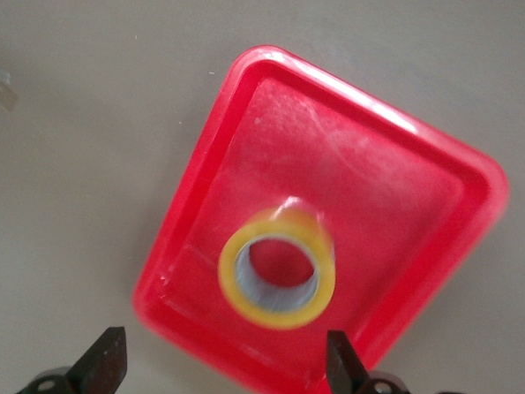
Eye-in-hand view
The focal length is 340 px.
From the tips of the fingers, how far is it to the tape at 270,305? 19.1 centimeters
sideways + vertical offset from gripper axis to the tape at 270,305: right 3.1 centimeters / down 5.5 centimeters
